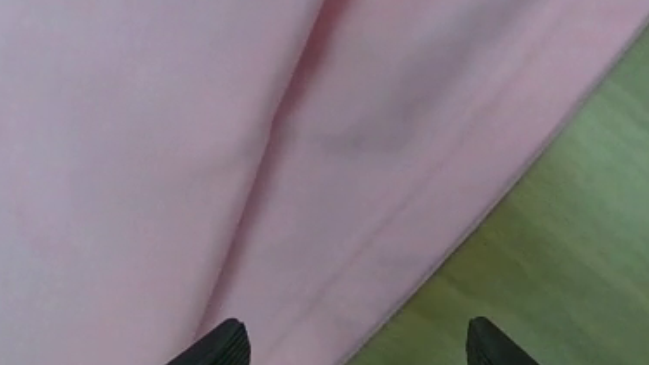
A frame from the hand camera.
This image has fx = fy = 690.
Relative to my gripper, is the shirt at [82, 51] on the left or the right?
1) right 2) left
2)
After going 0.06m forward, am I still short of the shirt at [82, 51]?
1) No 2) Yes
2)
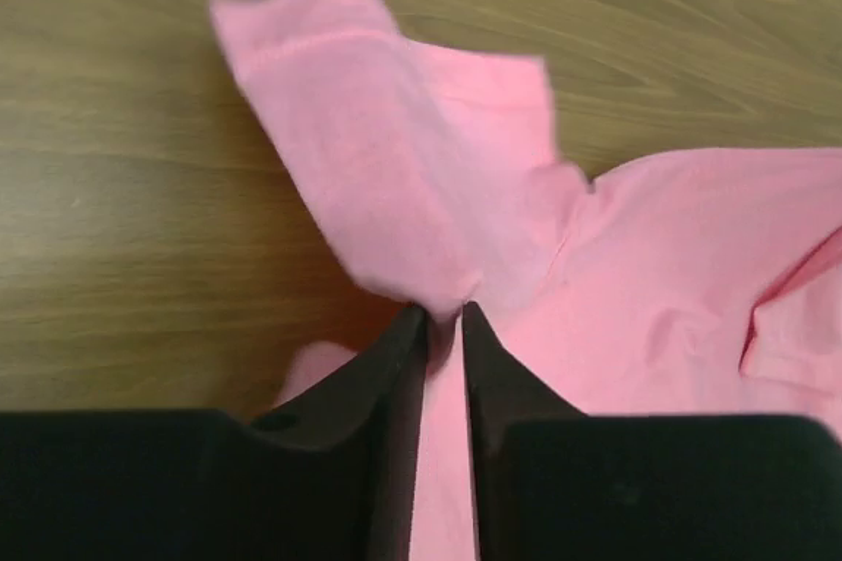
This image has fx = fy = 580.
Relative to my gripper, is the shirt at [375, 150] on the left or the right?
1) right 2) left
2)
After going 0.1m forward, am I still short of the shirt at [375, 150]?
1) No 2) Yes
1)
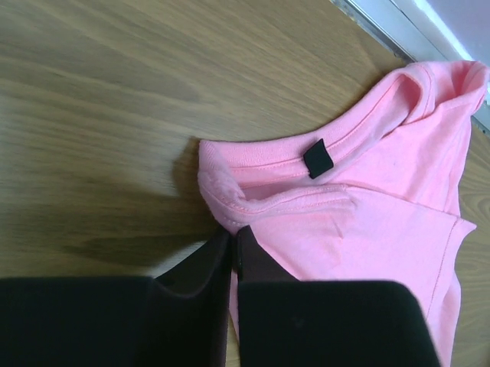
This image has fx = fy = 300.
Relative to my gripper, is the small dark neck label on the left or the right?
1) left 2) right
2)
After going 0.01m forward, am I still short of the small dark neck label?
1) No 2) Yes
2)
